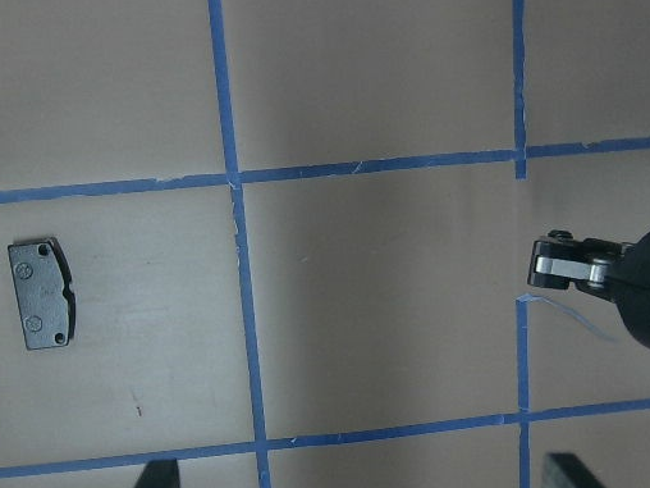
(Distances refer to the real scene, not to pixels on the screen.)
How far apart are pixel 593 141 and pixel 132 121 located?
387 mm

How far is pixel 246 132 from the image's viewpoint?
48.8 cm

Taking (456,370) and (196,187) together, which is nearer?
(196,187)

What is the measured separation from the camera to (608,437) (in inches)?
21.97

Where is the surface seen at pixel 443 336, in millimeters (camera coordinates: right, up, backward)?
(105, -82, -529)

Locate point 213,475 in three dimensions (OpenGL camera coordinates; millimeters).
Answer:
(-101, -209, -529)

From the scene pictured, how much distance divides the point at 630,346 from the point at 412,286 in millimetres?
211

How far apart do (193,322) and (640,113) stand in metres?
0.422

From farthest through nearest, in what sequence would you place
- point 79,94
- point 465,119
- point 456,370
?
point 456,370 → point 465,119 → point 79,94

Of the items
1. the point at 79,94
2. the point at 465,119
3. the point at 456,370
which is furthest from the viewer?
the point at 456,370

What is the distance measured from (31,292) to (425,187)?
0.340 m

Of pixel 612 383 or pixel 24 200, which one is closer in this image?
pixel 24 200

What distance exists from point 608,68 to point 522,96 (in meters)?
0.077

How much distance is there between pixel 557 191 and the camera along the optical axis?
51.9cm

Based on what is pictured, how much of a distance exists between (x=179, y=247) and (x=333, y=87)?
0.604ft

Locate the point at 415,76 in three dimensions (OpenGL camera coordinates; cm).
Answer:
(7.4, 13.8, -49.4)

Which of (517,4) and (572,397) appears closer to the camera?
(517,4)

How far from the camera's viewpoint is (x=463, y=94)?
499 mm

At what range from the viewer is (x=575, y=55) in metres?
0.503

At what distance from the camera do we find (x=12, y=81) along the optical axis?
0.466 meters

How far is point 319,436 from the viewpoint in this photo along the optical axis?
532 millimetres

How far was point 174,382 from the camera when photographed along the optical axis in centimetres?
51.3

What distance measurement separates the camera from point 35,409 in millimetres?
505
